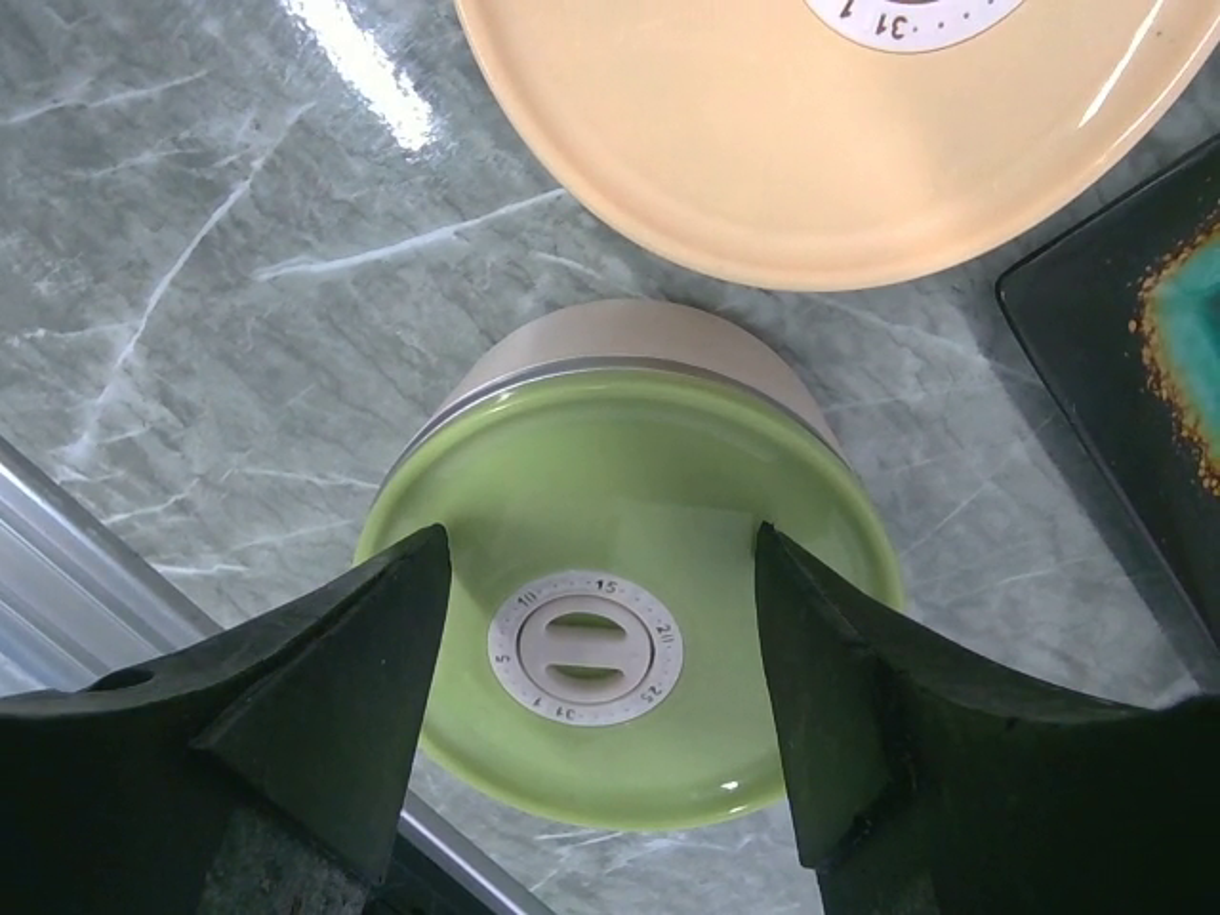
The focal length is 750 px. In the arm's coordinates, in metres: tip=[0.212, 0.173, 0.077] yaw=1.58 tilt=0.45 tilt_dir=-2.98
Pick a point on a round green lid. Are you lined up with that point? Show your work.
Round green lid: at (630, 485)
Going straight down, the gripper lands at: (597, 545)
Error right in the image ≈ 0.007 m
Error up in the image ≈ 0.015 m
Image right, in the arm's axes = (cos(yaw), sin(yaw)) = (cos(1.58), sin(1.58)) = (-0.009, 1.000)
Image up, in the arm's axes = (-sin(yaw), cos(yaw)) = (-1.000, -0.009)
Move = error right × image right + error up × image up = 0.007 × (-0.009, 1.000) + 0.015 × (-1.000, -0.009) = (-0.015, 0.007) m
New position = tip + move = (0.212, 0.173) + (-0.015, 0.007) = (0.197, 0.180) m
Distance to move = √((-0.015)² + 0.007²) = 0.017 m
Lined up (within 0.02 m)? 0.017 < 0.02, so yes
